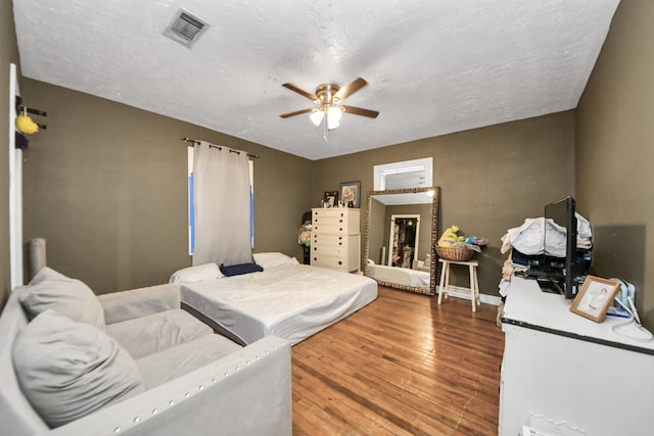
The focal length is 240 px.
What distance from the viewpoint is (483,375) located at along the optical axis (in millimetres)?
1737

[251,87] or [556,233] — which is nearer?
[556,233]

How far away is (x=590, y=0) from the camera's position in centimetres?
137

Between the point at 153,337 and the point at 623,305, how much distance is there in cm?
255

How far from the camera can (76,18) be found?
5.14 feet

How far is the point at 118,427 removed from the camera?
617 millimetres

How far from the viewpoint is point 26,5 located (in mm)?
1462

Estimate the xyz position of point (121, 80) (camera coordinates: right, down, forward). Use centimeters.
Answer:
(-196, -131, 227)

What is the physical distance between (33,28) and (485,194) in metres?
4.58

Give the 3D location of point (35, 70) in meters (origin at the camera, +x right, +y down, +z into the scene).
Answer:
(-2.60, -1.31, 2.13)

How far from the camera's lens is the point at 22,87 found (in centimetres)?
218

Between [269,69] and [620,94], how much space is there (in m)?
2.38

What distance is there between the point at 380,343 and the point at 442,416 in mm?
790

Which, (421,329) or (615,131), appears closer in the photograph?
(615,131)

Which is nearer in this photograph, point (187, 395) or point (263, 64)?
point (187, 395)

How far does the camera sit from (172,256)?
123 inches

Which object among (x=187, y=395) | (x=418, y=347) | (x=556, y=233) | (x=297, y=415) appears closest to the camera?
(x=187, y=395)

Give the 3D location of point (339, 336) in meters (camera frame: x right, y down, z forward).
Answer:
(0.12, 1.13, 2.27)

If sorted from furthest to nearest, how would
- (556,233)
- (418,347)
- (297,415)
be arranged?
(418,347)
(556,233)
(297,415)

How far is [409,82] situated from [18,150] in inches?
131

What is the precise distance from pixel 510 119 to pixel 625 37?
1842mm

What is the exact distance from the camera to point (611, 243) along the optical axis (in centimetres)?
152

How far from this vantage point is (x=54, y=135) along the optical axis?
7.74ft
